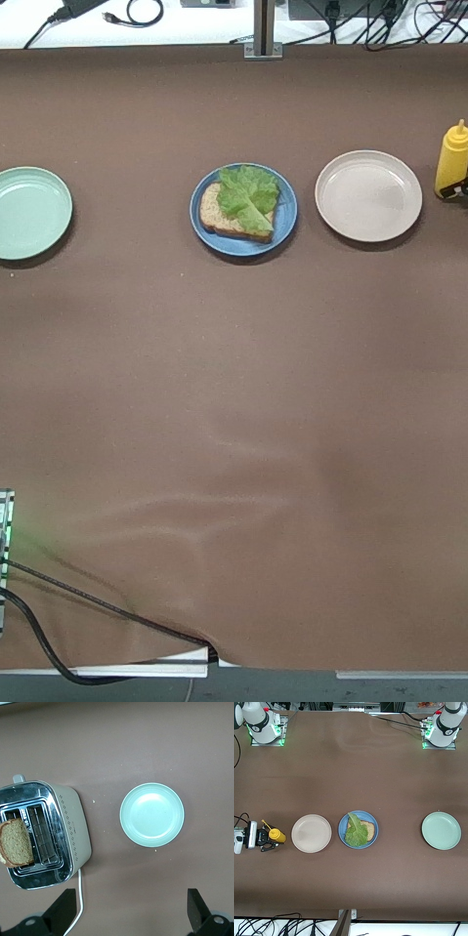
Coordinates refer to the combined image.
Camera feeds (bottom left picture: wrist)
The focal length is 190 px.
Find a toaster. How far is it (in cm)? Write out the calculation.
Location: (70, 824)
Endpoints: (30, 781), (53, 885)
Size in the image = √((53 - 30)² + (885 - 781)²) = 107 px
Actual size ≈ 24.5 cm
Depth = focal length · actual size / size in the image = 190 · 24.5 / 107 = 43.5 cm
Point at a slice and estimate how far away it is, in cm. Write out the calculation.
Location: (13, 841)
Endpoints: (6, 821), (18, 866)
Size in the image = √((18 - 6)² + (866 - 821)²) = 47 px
Actual size ≈ 10.2 cm
Depth = focal length · actual size / size in the image = 190 · 10.2 / 47 = 41.2 cm
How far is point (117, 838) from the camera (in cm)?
61.4
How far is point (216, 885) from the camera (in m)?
0.63
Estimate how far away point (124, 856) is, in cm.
61.9
